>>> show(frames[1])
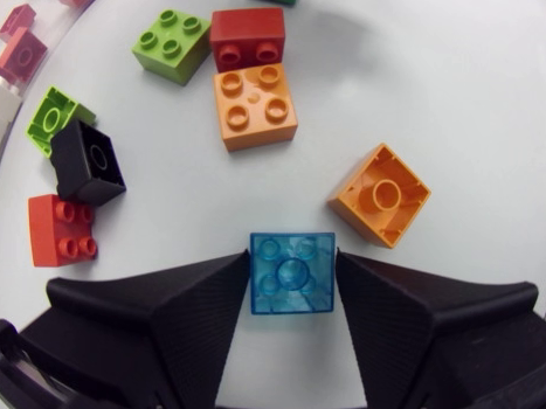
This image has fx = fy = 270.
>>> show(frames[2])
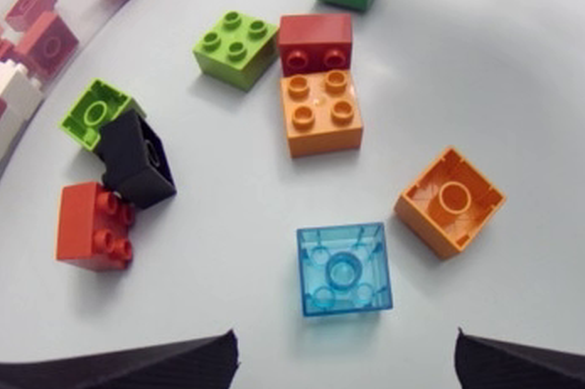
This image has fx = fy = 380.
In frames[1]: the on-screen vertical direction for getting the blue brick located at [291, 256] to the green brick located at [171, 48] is up
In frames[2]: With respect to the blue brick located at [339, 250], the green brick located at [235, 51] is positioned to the left in the frame.
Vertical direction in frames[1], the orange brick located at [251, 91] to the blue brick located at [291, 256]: down.
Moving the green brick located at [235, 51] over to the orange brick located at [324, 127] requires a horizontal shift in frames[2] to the right.
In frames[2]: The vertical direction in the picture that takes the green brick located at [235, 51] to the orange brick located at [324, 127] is down.
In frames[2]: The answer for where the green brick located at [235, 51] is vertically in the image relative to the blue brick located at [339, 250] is up.
